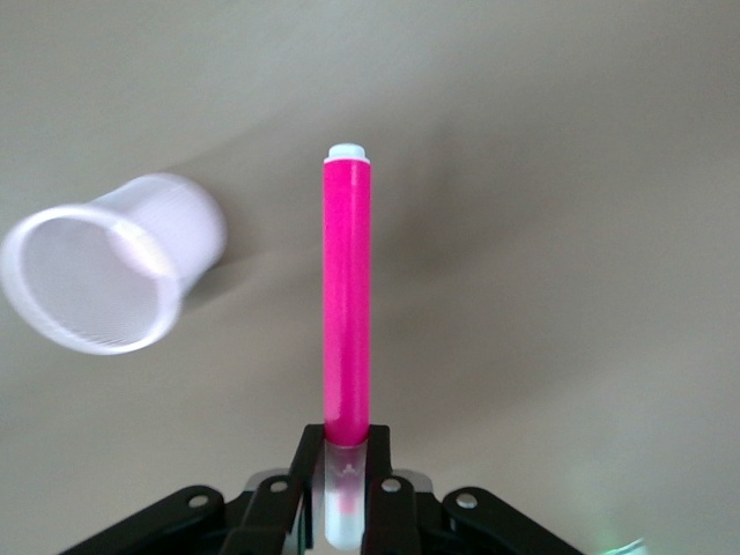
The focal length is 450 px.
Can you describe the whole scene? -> Black gripper fingers at the bottom of the photo hold a bright pink marker upright, with its clear and white end between them. A white mesh cup lies on its side to the left on a plain, greyish surface. A small part of a pale green object shows at the bottom right edge.
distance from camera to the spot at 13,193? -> 31.7 cm.
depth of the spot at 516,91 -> 28.6 cm.
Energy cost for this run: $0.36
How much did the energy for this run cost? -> $0.36
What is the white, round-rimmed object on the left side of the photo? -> A white mesh cup on its side
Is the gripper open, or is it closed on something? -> The gripper is closed on something it is holding.
